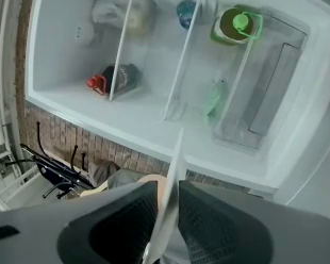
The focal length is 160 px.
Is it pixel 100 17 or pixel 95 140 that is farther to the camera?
pixel 95 140

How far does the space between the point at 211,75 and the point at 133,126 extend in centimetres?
44.5

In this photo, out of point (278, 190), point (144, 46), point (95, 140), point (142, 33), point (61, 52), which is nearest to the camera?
point (278, 190)

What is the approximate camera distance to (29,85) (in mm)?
414

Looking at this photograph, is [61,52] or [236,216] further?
[61,52]

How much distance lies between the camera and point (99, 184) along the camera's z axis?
26.33 inches

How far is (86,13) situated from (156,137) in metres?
0.513

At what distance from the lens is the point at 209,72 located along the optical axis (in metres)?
0.668

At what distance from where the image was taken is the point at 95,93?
0.553m

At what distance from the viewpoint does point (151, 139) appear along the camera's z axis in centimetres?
40.8

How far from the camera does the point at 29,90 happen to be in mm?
424

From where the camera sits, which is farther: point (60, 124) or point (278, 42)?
point (60, 124)

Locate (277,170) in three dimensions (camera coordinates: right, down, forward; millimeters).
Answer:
(276, 104, 352)

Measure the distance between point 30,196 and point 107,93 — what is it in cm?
116.3

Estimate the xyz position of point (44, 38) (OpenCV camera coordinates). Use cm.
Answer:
(-37.0, -26.8, 37.2)

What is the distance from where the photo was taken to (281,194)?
1.134ft

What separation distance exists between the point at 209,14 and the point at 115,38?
439 millimetres

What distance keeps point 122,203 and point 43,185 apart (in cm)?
153.9

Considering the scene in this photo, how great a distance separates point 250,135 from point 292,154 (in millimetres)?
131

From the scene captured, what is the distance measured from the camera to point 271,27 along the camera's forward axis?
0.986 ft

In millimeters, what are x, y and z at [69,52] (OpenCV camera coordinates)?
(-347, -276, 490)

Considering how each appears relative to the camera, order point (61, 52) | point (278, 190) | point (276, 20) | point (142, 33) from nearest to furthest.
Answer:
point (276, 20), point (278, 190), point (61, 52), point (142, 33)

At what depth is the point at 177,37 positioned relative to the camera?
0.634 m
